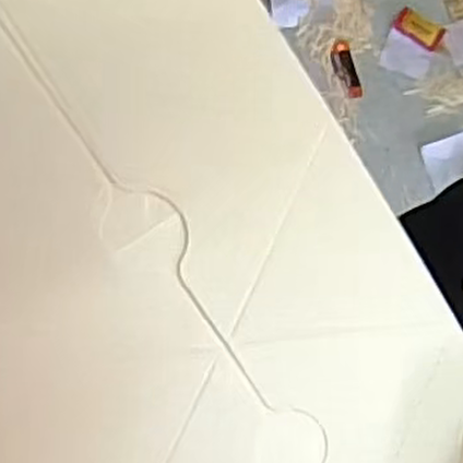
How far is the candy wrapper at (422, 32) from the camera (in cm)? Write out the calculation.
Endpoints: (395, 17), (442, 44)
Physical size ≈ 6.4 cm
Size in pixels = √((442 - 395)² + (44 - 17)²) = 54 px
Focal length ≈ 810 px
Depth = focal length · physical size / size in pixels = 810 · 6.4 / 54 = 96.0 cm
